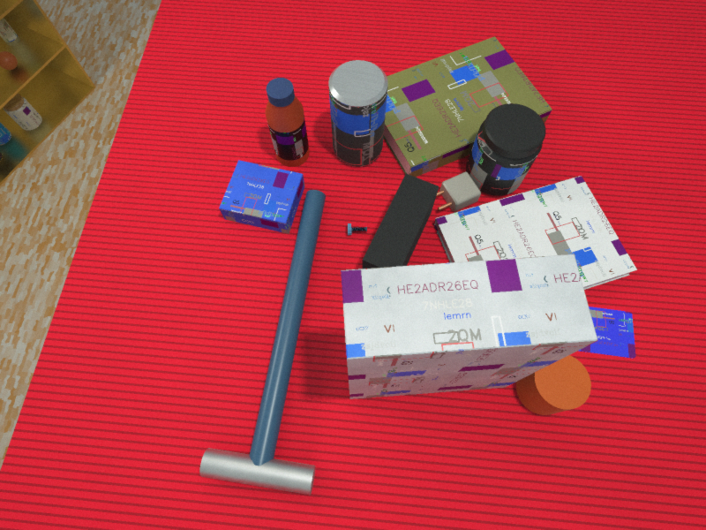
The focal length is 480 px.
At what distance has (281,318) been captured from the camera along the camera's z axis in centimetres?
52.5

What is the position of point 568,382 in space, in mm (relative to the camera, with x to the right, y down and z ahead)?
(209, 114, 463)

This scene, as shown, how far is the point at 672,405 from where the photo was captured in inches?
20.12

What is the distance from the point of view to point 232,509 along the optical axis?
475 mm

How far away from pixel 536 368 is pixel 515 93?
1.291 feet

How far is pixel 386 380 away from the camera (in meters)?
0.411

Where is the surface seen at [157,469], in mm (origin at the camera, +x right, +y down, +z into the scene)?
(-200, 209, 489)

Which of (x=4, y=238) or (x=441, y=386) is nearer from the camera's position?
(x=441, y=386)

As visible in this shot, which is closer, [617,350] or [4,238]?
[617,350]

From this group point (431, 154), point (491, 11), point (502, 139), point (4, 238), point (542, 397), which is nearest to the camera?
point (542, 397)

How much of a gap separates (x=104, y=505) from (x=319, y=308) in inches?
11.52

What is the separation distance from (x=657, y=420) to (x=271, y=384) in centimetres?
40.9

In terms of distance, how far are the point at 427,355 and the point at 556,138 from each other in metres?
0.454

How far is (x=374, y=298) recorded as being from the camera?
1.085 ft

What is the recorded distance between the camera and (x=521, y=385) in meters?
0.503

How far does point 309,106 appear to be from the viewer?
2.185 feet

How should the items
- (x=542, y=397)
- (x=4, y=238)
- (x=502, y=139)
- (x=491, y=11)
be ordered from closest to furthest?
(x=542, y=397)
(x=502, y=139)
(x=491, y=11)
(x=4, y=238)

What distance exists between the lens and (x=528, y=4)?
29.13 inches

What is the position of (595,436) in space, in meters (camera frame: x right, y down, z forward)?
(0.253, 0.179, 0.499)

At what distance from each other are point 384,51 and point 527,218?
33.1 cm

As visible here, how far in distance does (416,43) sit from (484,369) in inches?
20.50

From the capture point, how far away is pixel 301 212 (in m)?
0.602
